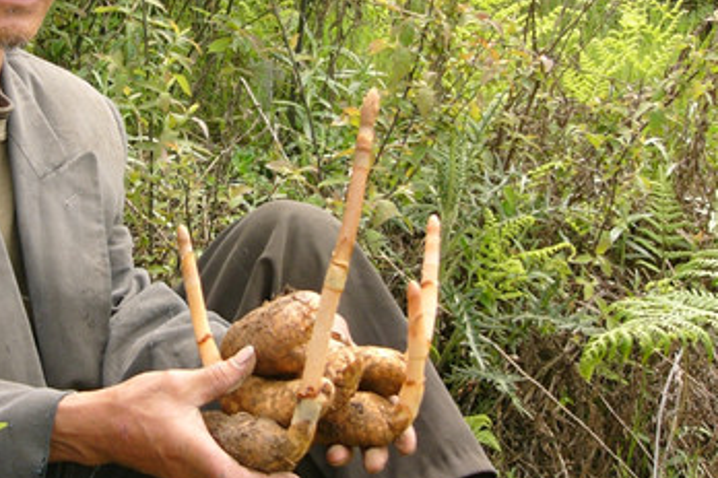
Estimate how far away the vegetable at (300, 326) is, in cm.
144.0
